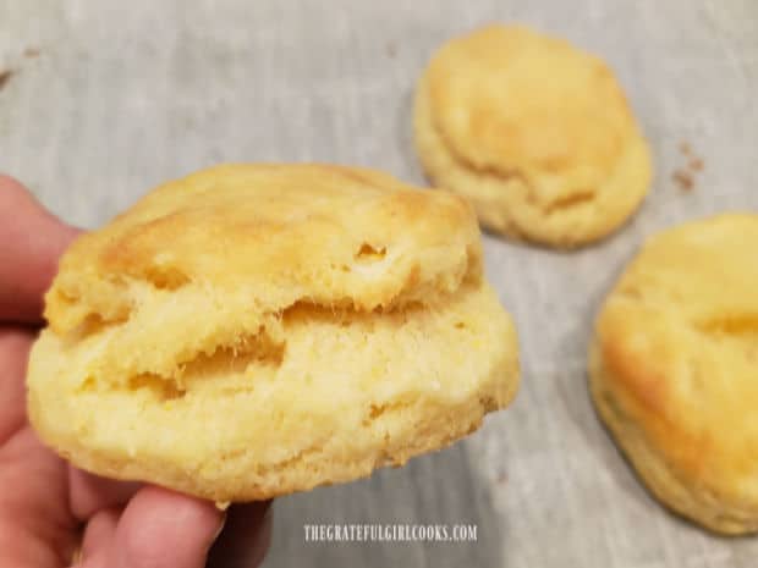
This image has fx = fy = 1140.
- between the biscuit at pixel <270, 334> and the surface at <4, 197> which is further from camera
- The surface at <4, 197>.
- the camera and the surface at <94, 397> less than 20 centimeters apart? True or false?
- True.
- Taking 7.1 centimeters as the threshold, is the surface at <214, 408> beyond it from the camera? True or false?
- True.
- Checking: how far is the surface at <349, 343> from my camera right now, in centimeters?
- 15.6 centimeters.
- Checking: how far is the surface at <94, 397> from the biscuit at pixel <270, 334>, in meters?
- 0.026 meters.
